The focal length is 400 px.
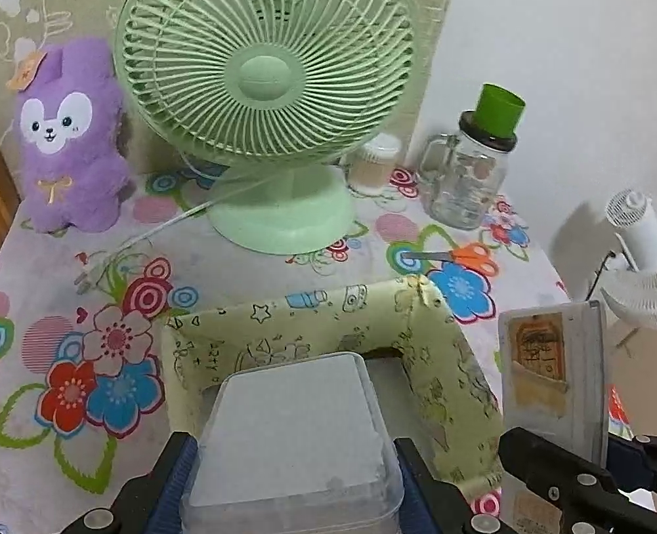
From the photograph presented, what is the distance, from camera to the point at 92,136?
35.1cm

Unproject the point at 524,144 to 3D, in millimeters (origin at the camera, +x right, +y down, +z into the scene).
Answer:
(331, -218, 606)

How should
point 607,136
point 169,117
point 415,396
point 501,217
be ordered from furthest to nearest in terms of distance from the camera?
point 607,136, point 501,217, point 415,396, point 169,117

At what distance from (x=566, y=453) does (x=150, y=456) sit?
278mm

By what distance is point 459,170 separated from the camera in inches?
17.70

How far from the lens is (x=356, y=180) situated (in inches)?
20.15

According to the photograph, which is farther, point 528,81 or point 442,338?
point 528,81

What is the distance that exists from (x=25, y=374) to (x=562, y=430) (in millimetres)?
399

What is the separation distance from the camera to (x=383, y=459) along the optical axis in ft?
0.304

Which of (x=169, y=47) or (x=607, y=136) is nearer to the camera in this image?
(x=169, y=47)

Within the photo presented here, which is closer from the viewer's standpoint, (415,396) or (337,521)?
(337,521)

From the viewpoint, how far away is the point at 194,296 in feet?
1.215

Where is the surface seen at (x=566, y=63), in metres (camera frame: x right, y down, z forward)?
(0.370, -0.332, 0.491)

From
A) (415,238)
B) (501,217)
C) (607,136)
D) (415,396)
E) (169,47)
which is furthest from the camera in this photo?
(607,136)

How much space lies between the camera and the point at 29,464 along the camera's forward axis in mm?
230

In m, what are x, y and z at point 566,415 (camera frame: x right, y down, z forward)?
(0.086, 0.048, 0.118)

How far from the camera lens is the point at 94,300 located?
34.8cm

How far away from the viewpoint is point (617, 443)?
11.4 centimetres

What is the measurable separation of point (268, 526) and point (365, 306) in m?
0.211

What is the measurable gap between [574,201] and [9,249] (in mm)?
978

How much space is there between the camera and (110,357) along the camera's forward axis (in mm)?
311

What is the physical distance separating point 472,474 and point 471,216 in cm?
33.0

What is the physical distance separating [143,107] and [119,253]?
18.4cm
